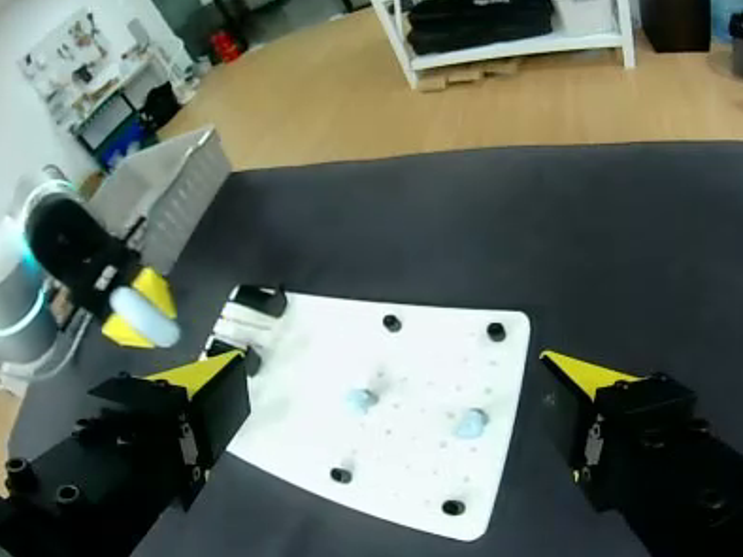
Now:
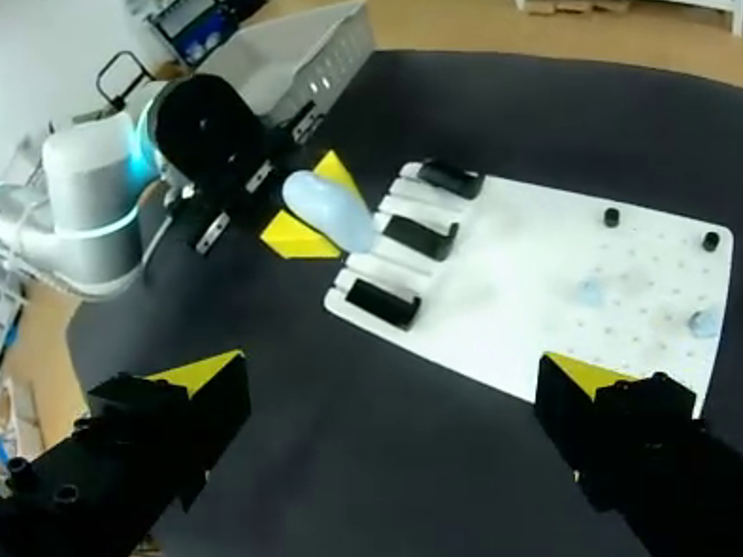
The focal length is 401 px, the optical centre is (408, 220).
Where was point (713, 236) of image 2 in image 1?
[498, 327]
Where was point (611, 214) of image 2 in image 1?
[390, 320]
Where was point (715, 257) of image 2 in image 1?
[504, 347]
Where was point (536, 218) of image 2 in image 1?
[329, 329]
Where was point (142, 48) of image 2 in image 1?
[67, 160]
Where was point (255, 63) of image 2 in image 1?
[142, 188]
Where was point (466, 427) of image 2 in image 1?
[279, 519]
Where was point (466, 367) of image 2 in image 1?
[273, 468]
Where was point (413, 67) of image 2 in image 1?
[255, 187]
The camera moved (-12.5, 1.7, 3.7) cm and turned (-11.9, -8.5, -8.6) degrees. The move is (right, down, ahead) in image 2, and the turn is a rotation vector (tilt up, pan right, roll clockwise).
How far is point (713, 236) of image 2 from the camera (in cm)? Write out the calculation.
In image 1: (498, 327)
Lens distortion: too large to triangulate
Depth: about 22.0 cm
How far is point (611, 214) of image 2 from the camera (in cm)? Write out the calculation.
In image 1: (390, 320)
Lens distortion: too large to triangulate
Depth: about 26.6 cm
